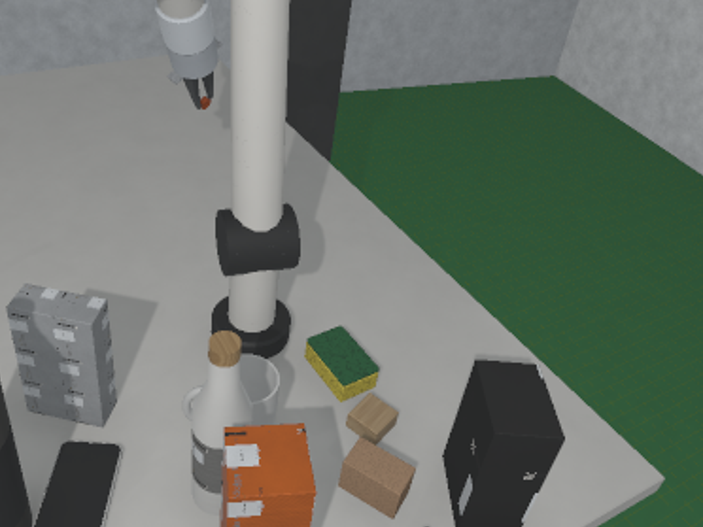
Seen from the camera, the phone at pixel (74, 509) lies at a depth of 71.7 centimeters.
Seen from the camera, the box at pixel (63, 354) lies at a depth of 73.4 centimeters.
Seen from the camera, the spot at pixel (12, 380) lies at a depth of 83.7 centimeters.
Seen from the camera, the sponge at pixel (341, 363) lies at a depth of 89.3 centimeters.
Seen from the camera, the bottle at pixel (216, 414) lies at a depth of 65.5 centimeters.
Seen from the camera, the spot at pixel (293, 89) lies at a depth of 252.2 centimeters.
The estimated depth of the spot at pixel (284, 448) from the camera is 61.6 centimeters.
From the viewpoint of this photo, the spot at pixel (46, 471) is 75.3 centimeters away.
